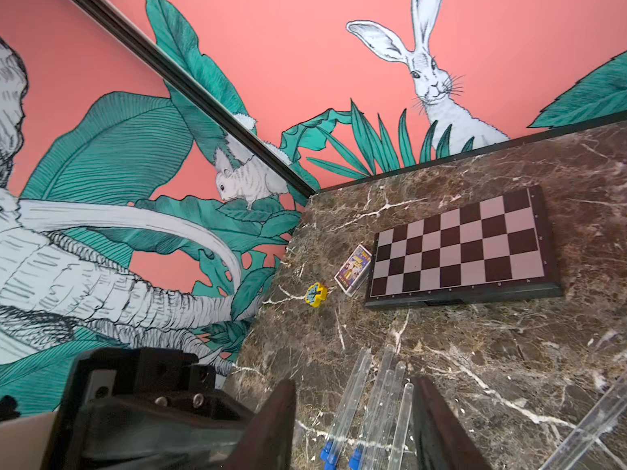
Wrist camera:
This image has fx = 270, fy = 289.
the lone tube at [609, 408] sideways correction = Right by 0.24 meters.
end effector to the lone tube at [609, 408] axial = 0.10 meters.
